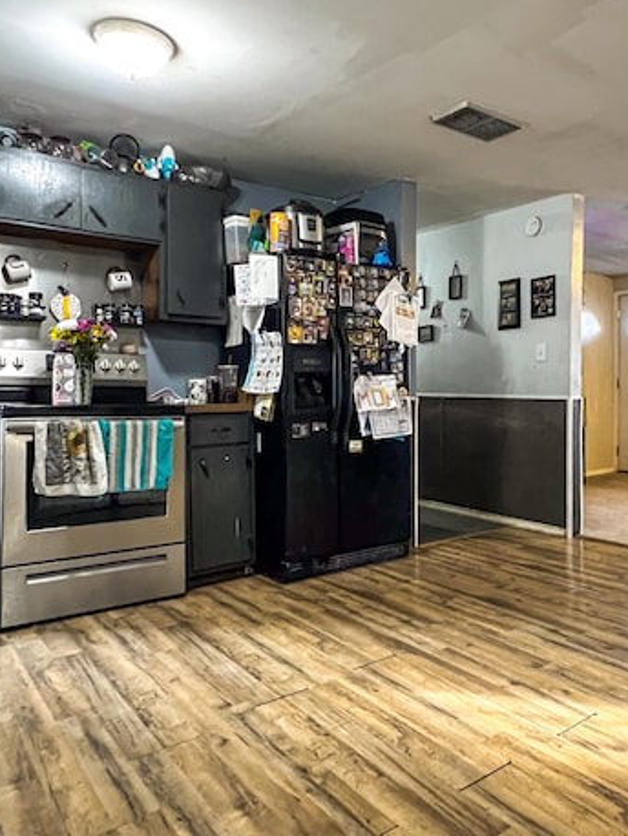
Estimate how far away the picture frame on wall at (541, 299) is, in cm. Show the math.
Endpoints: (543, 276), (543, 318)
True span ≈ 28.5 cm
Apparent span = 318 - 276 = 42 px
Focal length ≈ 670 px
Distance = focal length × true span / apparent span = 670 × 28.5 / 42 = 454.6 cm
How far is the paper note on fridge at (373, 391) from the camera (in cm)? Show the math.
Endpoints: (353, 393), (399, 393)
True span ≈ 25.0 cm
Apparent span = 399 - 353 = 46 px
Distance = focal length × true span / apparent span = 670 × 25.0 / 46 = 364.1 cm
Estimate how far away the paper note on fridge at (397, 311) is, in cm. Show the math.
Endpoints: (396, 276), (394, 342)
True span ≈ 36.9 cm
Apparent span = √((396 - 394)² + (342 - 276)²) = 66 px
Distance = focal length × true span / apparent span = 670 × 36.9 / 66 = 374.6 cm
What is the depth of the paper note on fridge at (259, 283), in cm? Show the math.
Endpoints: (256, 253), (256, 306)
True span ≈ 26.7 cm
Apparent span = 306 - 253 = 53 px
Distance = focal length × true span / apparent span = 670 × 26.7 / 53 = 337.5 cm
